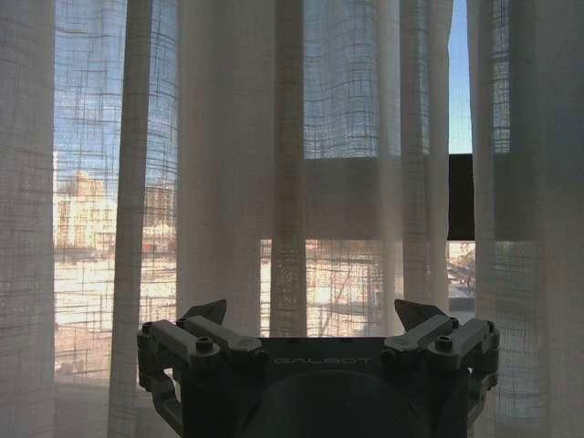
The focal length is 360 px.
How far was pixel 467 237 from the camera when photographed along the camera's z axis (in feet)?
1.84

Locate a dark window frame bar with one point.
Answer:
(461, 195)
